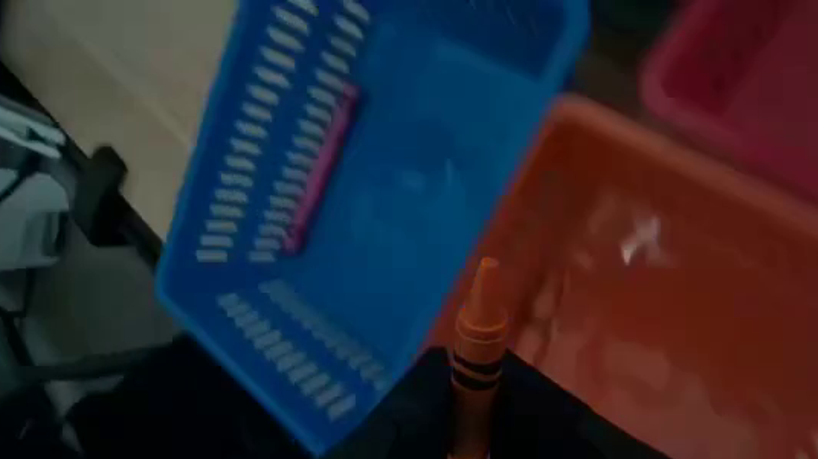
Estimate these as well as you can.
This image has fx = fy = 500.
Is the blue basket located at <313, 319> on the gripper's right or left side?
Left

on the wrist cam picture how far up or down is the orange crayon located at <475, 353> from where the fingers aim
1.5 cm up

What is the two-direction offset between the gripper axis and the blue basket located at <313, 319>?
5.9 cm left / 3.9 cm down

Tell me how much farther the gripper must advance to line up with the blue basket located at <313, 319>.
About 10.4 cm

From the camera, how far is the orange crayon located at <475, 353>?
About 8.2 cm

